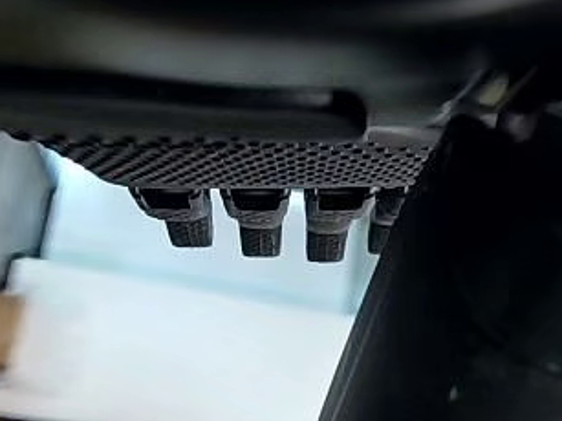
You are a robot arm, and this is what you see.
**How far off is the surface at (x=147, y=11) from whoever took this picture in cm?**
~5.0 centimeters

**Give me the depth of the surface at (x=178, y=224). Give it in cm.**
~15.0 centimeters

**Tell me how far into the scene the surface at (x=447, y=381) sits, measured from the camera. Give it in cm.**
~5.5 centimeters

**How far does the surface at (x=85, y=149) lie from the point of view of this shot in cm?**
~8.2 centimeters

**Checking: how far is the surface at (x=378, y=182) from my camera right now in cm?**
~10.2 centimeters

